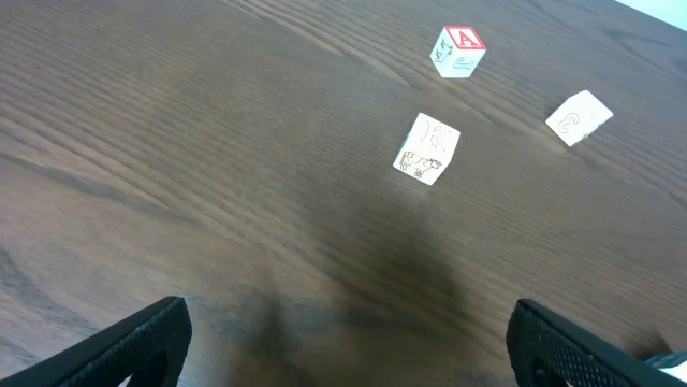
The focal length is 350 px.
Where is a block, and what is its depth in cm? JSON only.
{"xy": [458, 49], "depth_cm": 28.0}
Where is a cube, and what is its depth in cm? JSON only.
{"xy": [425, 155], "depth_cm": 21.9}
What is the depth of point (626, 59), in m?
0.398
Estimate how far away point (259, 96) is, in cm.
24.7
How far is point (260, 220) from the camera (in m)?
0.201
